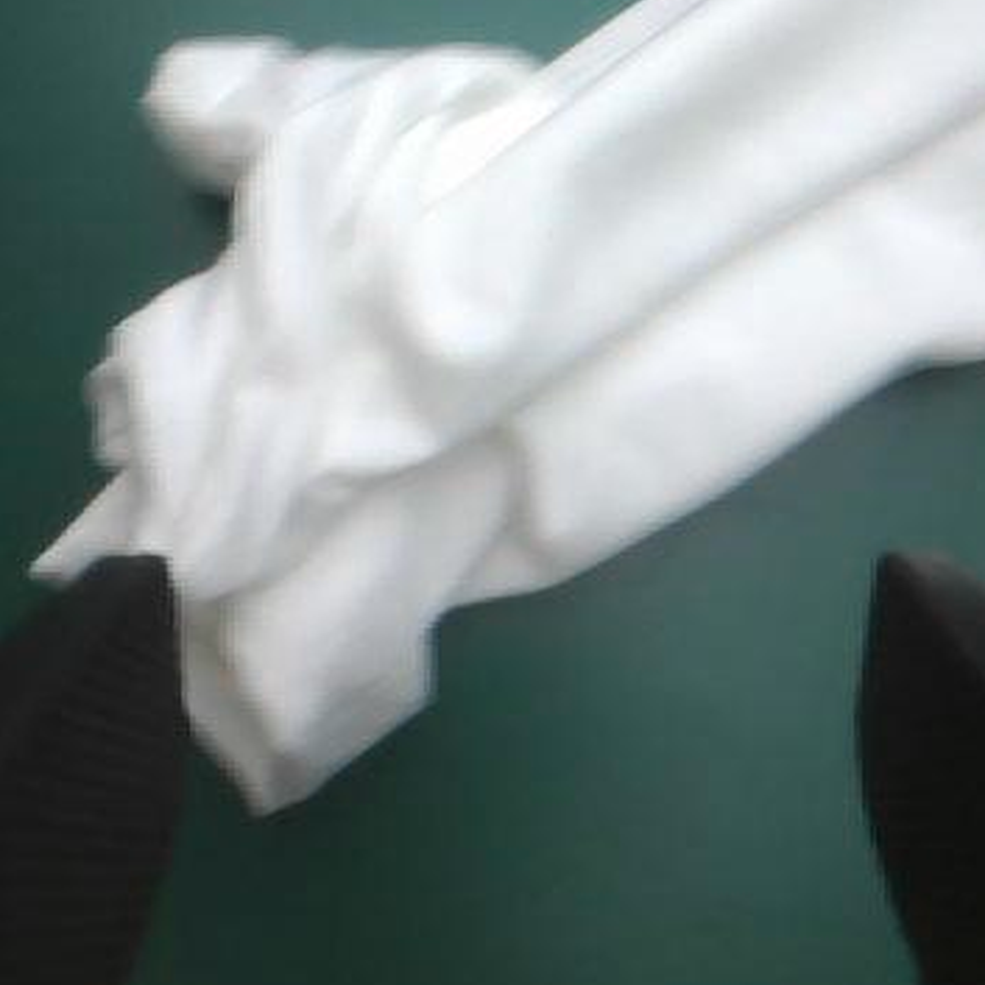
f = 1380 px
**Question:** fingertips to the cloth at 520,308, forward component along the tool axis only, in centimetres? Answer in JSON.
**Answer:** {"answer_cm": 19.2}

